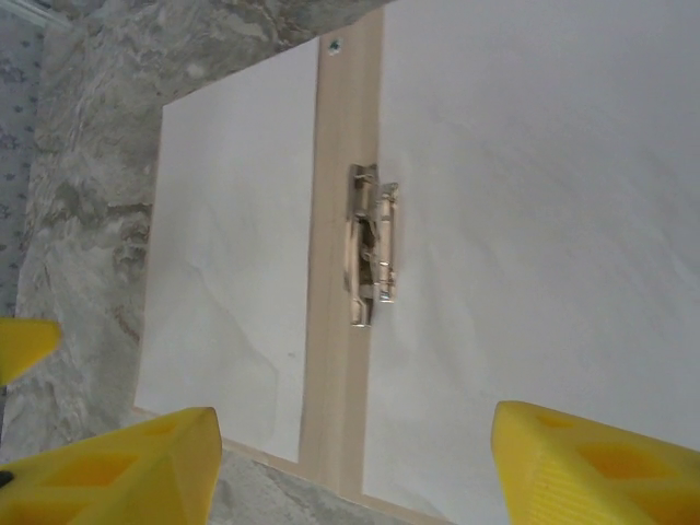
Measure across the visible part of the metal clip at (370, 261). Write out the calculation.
Physical span ~ 10.0 cm
Opposite edges: (369, 325), (373, 165)
Span in the image = sqrt((373 - 369)**2 + (325 - 165)**2) = 160 px
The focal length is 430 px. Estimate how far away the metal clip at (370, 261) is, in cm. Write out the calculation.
Distance = focal length * physical span / span in the image = 430 * 10.0 / 160 = 26.9 cm
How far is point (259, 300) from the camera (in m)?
0.319
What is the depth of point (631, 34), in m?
0.192
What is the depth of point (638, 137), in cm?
18.7
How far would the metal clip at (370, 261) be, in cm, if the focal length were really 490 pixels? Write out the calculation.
Distance = focal length * physical span / span in the image = 490 * 10.0 / 160 = 30.6 cm
